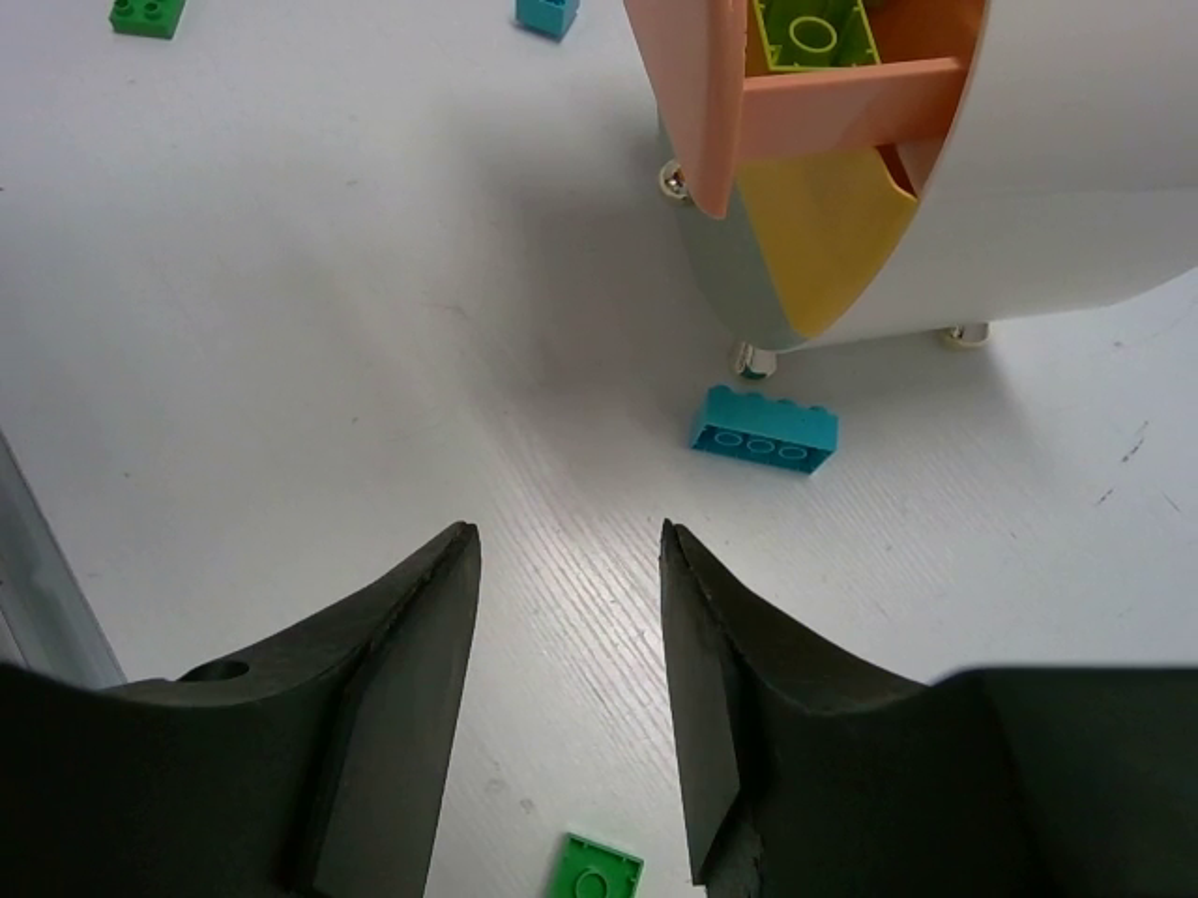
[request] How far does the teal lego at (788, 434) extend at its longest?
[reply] 6.5 centimetres.
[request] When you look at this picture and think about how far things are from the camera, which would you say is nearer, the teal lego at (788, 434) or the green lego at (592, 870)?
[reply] The green lego.
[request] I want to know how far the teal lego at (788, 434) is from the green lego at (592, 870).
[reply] 20.2 centimetres.
